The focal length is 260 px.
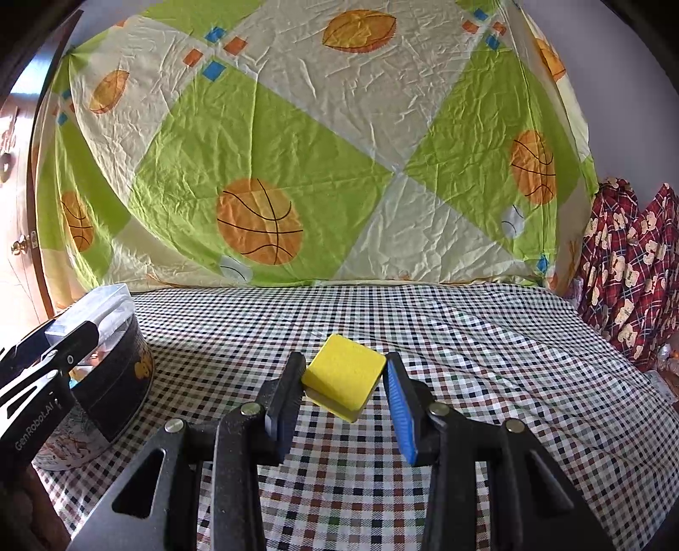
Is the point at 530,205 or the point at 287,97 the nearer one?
the point at 287,97

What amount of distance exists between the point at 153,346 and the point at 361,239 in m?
0.37

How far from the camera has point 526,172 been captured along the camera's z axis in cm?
38.5

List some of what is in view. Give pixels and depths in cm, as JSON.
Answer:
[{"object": "yellow foam block", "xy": [345, 375], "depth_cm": 10.6}]

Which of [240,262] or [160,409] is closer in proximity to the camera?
[160,409]

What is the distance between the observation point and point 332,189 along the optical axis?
40.5cm

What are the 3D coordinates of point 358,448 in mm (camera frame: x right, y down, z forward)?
(12, 121, 175)

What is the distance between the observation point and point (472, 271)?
46.4 centimetres

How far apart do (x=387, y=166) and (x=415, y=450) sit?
0.42 meters

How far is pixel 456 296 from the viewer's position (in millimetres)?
428

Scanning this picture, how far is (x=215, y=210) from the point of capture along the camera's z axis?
0.41 m

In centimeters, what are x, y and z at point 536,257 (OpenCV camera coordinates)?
(41.1, -7.2, 43.9)

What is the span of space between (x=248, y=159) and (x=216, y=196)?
3.38 inches

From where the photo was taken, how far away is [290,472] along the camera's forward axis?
0.15m

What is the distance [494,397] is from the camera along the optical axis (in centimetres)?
20.6

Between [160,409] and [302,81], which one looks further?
[302,81]

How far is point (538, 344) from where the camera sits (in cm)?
27.4

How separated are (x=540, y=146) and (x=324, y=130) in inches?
17.32
